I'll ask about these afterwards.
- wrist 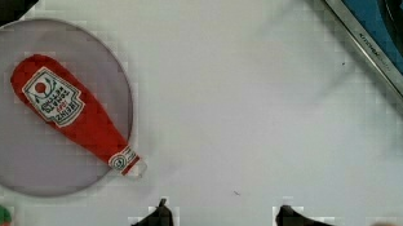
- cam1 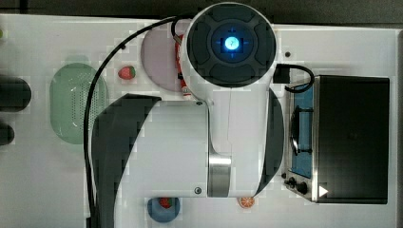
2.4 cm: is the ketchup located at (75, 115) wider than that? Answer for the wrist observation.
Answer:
yes
